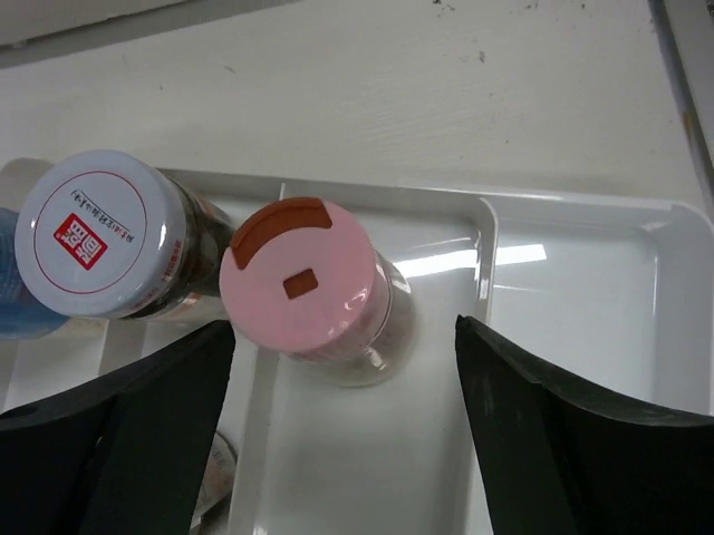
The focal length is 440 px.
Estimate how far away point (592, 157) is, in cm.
23.1
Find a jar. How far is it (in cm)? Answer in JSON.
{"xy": [308, 289], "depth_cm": 12.6}
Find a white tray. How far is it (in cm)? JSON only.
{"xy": [604, 279], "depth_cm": 21.9}
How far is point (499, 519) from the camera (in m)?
0.105
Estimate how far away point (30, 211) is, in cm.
15.7
